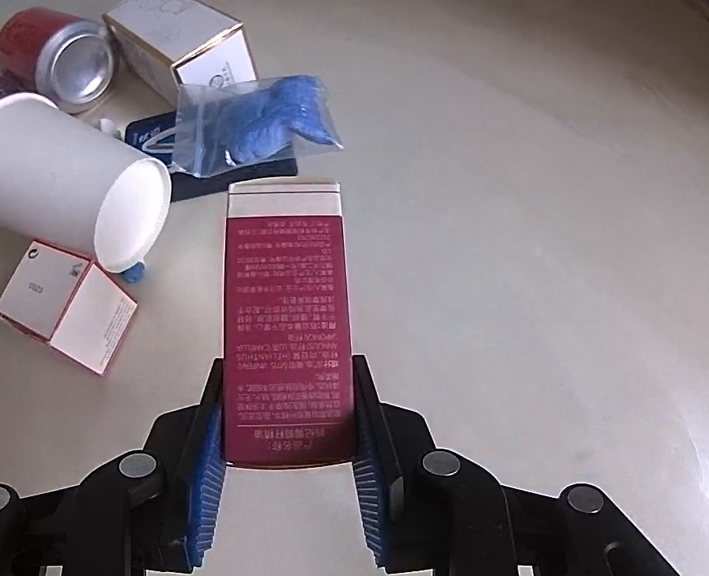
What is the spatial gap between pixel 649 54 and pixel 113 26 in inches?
14.29

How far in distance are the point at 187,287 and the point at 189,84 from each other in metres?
0.108

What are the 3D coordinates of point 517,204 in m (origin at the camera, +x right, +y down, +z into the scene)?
(0.078, -0.039, 0.221)

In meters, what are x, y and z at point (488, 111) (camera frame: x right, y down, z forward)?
(0.076, -0.095, 0.248)

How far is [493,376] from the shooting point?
186mm

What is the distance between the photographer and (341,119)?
0.251 meters

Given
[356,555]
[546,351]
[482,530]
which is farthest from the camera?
[546,351]

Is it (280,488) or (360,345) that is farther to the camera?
(360,345)

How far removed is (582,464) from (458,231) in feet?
0.378

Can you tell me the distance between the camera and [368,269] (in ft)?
0.691

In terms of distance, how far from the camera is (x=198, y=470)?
3.05 inches

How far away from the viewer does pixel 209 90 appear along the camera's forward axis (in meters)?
0.215

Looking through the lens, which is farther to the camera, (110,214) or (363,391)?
(110,214)

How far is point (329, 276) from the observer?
0.109 meters

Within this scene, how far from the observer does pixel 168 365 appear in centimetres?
19.5

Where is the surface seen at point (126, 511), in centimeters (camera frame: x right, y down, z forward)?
(-3.5, 3.6, 6.5)

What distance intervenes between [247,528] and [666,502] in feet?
0.555

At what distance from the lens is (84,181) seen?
0.159m

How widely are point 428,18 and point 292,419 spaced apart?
292 millimetres

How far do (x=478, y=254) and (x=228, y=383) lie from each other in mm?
143

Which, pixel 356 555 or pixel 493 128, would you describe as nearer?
pixel 356 555

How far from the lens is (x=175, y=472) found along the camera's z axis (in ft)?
0.250

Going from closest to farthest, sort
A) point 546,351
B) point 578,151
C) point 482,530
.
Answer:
point 482,530
point 546,351
point 578,151
